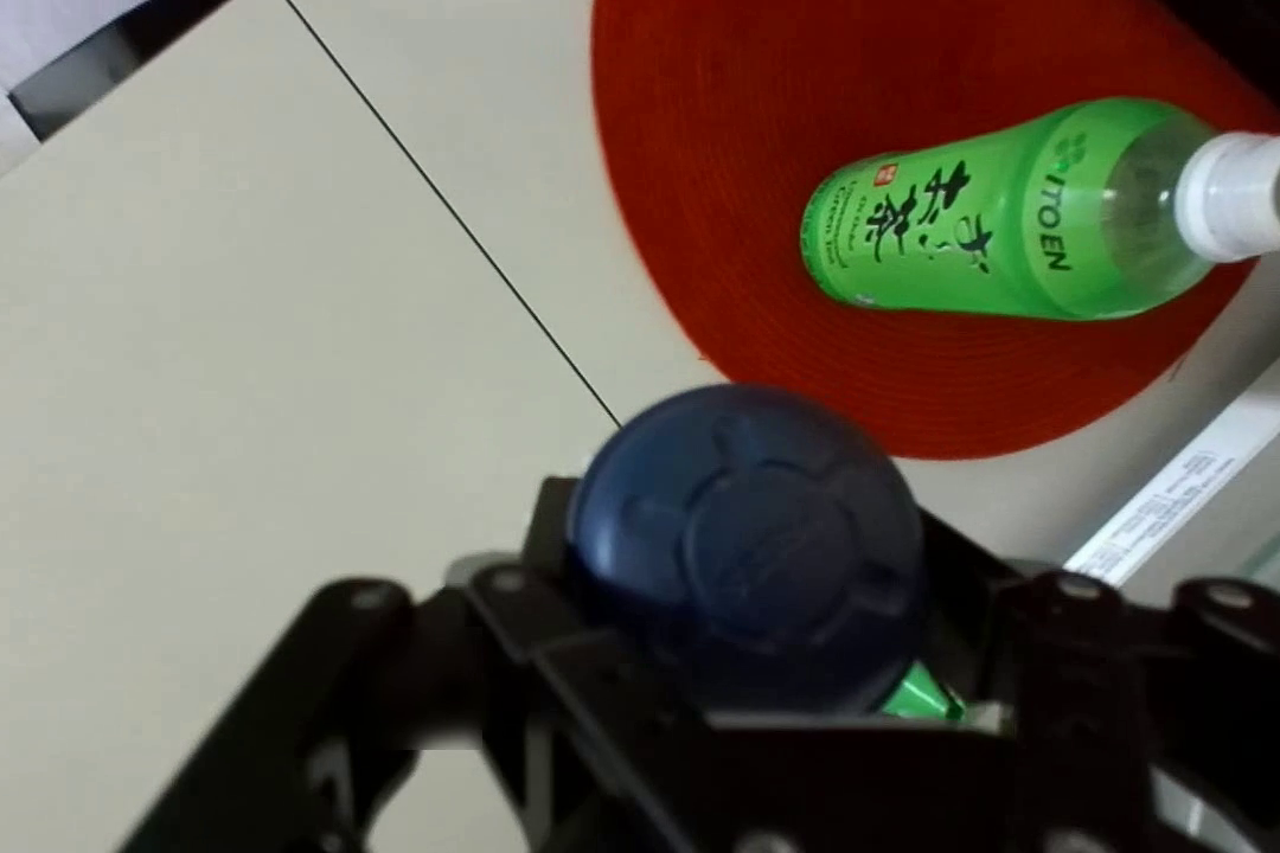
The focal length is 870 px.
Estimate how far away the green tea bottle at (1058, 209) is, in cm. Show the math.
Actual size ≈ 6.2 cm
Endpoints: (1058, 109), (1058, 321)
Size in the image = 321 - 109 = 212 px
Distance = focal length * actual size / size in the image = 870 * 6.2 / 212 = 25.4 cm
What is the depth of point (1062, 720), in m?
0.088
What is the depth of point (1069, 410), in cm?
43.3
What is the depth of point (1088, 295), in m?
0.252
